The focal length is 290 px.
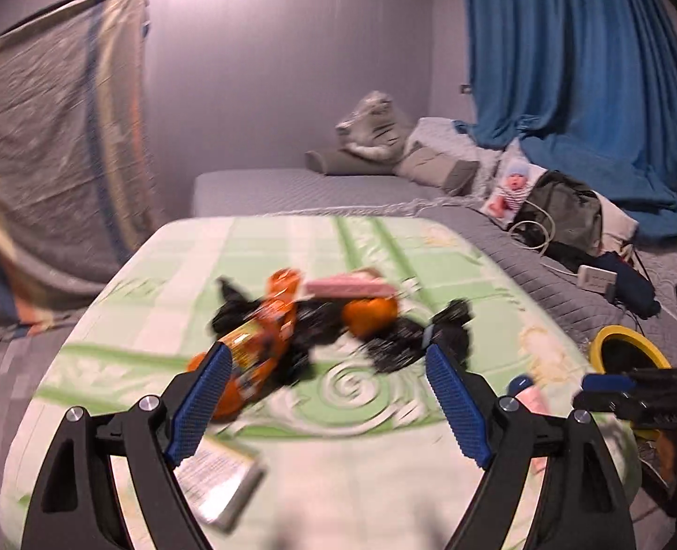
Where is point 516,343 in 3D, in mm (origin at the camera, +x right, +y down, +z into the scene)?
(229, 90, 312)

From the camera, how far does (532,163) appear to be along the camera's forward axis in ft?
4.07

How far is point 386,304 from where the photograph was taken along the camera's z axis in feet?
1.06

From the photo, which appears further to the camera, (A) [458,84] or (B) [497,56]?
(A) [458,84]

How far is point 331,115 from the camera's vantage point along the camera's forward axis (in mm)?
1870

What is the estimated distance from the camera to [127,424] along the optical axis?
5.5 cm

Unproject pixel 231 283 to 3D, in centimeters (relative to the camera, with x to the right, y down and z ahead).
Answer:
(-15.7, 1.3, 40.2)

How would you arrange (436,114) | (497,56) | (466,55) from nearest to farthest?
(497,56) < (466,55) < (436,114)

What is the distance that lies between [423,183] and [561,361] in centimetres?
161.0

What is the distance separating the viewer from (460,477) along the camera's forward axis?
0.572ft

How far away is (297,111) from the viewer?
1751 millimetres

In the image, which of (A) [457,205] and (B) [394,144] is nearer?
(A) [457,205]

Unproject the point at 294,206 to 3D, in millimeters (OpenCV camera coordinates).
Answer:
(-179, -280, 1141)

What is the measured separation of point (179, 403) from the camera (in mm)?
70

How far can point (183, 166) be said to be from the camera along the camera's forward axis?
1.57 metres

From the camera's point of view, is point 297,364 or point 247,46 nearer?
point 297,364

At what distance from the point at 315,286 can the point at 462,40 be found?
253.0 cm

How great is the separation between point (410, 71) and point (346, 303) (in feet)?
8.10

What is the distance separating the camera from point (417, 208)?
4.279 feet

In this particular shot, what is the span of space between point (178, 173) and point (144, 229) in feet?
2.01

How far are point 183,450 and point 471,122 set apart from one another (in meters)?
2.41

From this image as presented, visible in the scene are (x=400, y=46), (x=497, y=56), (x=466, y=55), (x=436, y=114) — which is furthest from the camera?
(x=436, y=114)

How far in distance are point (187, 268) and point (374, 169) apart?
168.3 centimetres
